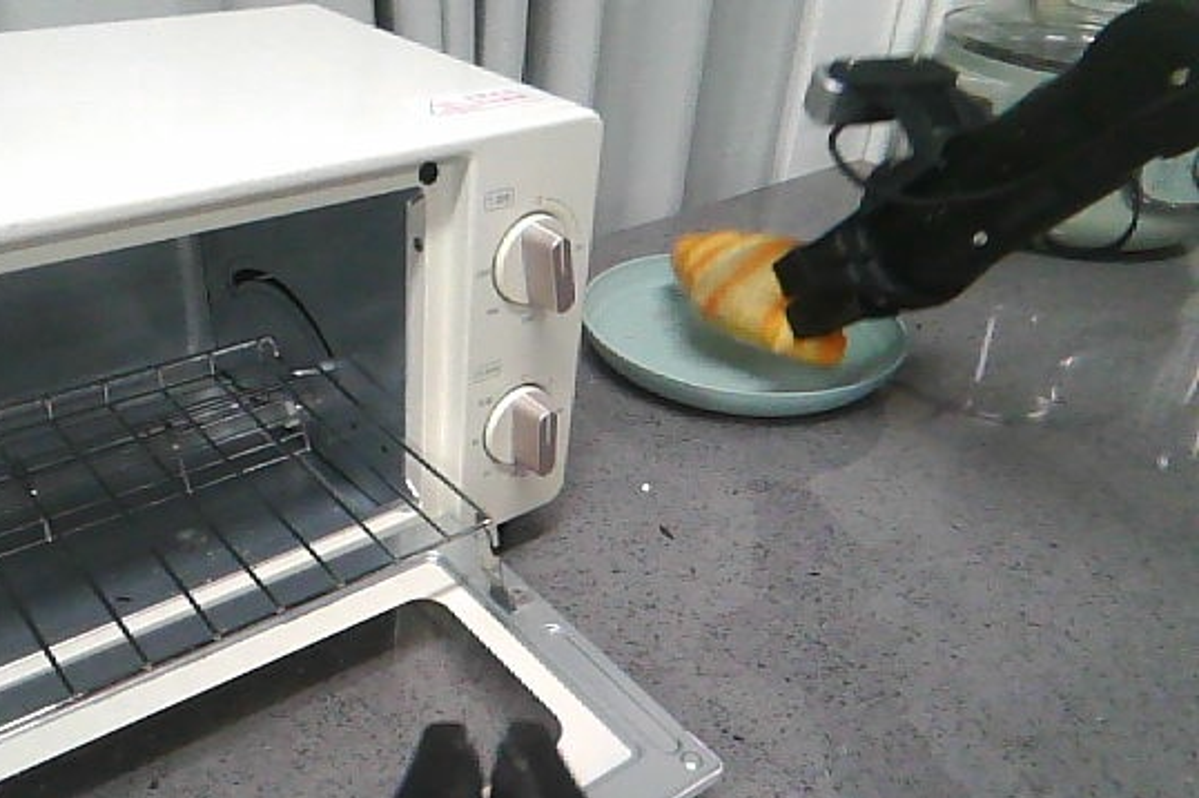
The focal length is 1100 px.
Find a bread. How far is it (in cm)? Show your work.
Pixel: (725, 266)
Endpoints: (746, 342), (777, 237)
Span in the image = sqrt((777 - 746)^2 + (342 - 237)^2) = 109 px
Actual span ≈ 6.0 cm
Distance from the camera = focal length * actual span / span in the image = 1100 * 6.0 / 109 = 60.6 cm
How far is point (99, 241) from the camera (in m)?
0.307
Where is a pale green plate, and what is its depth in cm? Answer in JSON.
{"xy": [647, 333], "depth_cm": 67.6}
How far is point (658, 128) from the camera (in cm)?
85.4
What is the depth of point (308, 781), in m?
0.397
